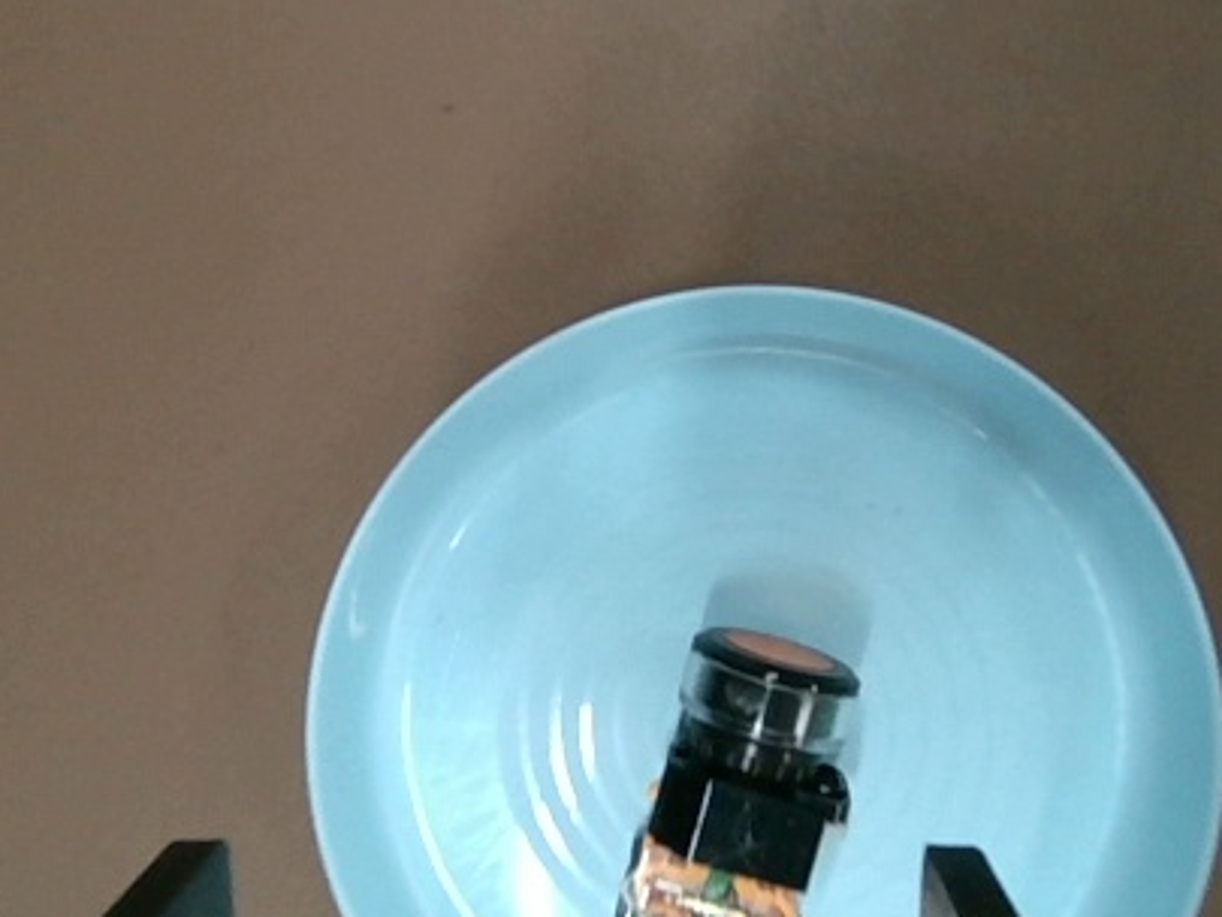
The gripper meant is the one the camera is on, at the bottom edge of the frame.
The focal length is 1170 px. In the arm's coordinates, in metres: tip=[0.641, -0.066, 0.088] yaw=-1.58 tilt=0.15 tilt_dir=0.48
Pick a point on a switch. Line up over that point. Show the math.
Switch: pixel (737, 791)
Where the gripper would land: (634, 777)
Offset right in the picture ≈ 0.022 m
Offset up in the picture ≈ 0.003 m
Picture right, in the arm's axes = (cos(yaw), sin(yaw)) = (cos(-1.58), sin(-1.58)) = (-0.009, -1.000)
Picture up, in the arm's axes = (-sin(yaw), cos(yaw)) = (1.000, -0.009)
Move = offset right * picture right + offset up * picture up = 0.022 * (-0.009, -1.000) + 0.003 * (1.000, -0.009) = (0.003, -0.022) m
Goal = tip + move = (0.641, -0.066) + (0.003, -0.022) = (0.644, -0.088) m
Length of the move = sqrt(0.003^2 + (-0.022)^2) = 0.022 m
Lined up before the move (within 0.02 m)? 0.022 >= 0.02, so no
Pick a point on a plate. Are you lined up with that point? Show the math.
Plate: pixel (460, 637)
Where the gripper would land: (634, 777)
Offset right in the picture ≈ -0.036 m
Offset up in the picture ≈ 0.031 m
Picture right, in the arm's axes = (cos(yaw), sin(yaw)) = (cos(-1.58), sin(-1.58)) = (-0.009, -1.000)
Picture up, in the arm's axes = (-sin(yaw), cos(yaw)) = (1.000, -0.009)
Move = offset right * picture right + offset up * picture up = -0.036 * (-0.009, -1.000) + 0.031 * (1.000, -0.009) = (0.031, 0.036) m
Goal = tip + move = (0.641, -0.066) + (0.031, 0.036) = (0.672, -0.030) m
Length of the move = sqrt(0.031^2 + 0.036^2) = 0.048 m
Lined up (within 0.02 m)? 0.048 >= 0.02, so no
